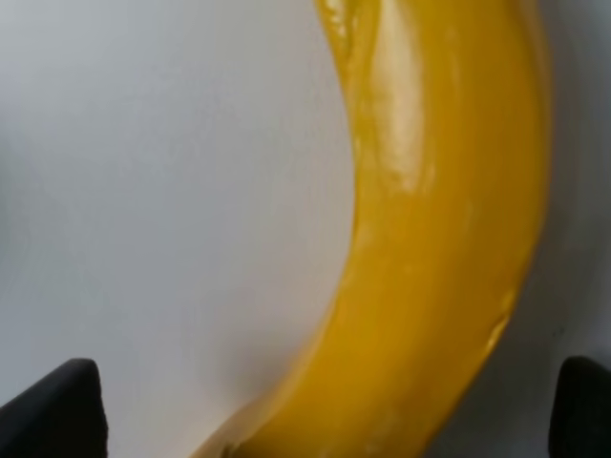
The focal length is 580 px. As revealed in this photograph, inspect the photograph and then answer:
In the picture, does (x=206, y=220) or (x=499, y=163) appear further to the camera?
(x=206, y=220)

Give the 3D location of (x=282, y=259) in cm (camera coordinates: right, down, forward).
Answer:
(-0.6, 0.7, 13.5)

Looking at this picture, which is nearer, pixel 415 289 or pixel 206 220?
pixel 415 289

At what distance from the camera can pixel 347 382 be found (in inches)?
3.92

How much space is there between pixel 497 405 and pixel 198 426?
7.6 centimetres

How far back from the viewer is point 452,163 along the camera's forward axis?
0.287 feet

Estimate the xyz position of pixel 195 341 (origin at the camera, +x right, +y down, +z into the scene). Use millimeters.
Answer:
(-28, 28, 147)

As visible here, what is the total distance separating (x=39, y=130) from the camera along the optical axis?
13.7 centimetres

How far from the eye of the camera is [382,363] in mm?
97

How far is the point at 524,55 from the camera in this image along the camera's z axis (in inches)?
3.41

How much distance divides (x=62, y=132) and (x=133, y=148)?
0.058ft

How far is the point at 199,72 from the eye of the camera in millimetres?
126

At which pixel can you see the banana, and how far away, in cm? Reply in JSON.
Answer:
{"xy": [430, 239], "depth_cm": 9.1}

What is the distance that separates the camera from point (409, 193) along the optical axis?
0.091 m

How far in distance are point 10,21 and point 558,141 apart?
120mm

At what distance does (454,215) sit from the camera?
89 mm

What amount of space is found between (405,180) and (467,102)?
15 millimetres

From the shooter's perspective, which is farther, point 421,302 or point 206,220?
point 206,220
